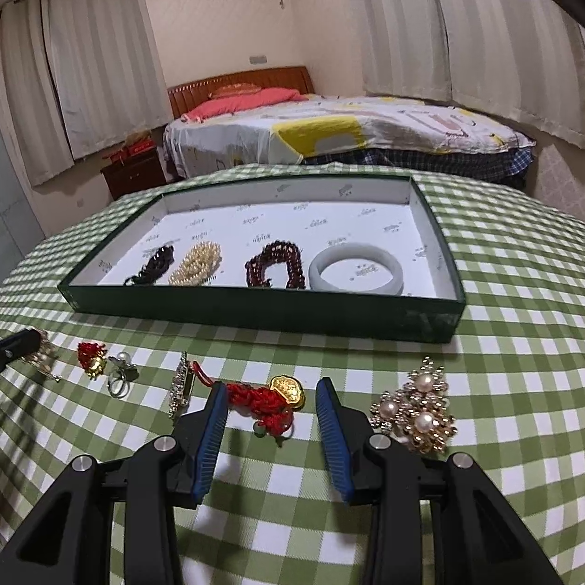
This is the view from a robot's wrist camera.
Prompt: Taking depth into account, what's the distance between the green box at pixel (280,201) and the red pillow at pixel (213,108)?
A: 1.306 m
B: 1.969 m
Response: B

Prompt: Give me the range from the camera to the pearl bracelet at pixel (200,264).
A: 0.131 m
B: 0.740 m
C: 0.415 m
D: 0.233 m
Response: D

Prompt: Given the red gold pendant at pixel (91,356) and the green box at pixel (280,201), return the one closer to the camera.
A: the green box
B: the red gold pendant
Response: B

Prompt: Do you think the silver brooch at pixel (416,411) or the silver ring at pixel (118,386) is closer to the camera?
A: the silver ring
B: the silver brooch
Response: B

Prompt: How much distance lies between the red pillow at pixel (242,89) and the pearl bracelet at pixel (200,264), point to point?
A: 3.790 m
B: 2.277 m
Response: B

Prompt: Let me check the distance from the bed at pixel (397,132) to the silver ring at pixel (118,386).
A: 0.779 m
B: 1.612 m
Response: A

